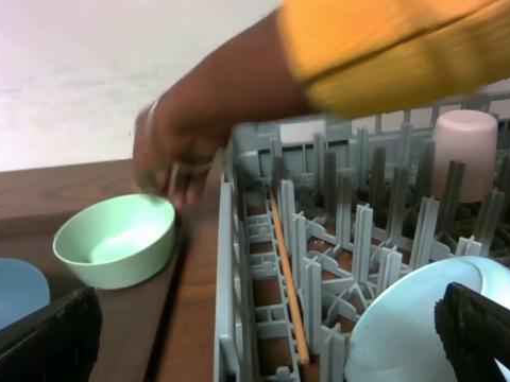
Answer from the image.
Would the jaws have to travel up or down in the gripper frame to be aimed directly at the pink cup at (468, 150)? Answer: down
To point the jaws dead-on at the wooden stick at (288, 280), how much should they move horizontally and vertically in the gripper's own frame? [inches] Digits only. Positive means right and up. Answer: (0.8, -5.2)
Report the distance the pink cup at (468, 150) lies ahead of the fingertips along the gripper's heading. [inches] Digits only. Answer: 10.3
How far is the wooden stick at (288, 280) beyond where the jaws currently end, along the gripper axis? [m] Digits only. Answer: 0.178
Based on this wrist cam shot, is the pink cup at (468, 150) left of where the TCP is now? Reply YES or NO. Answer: NO
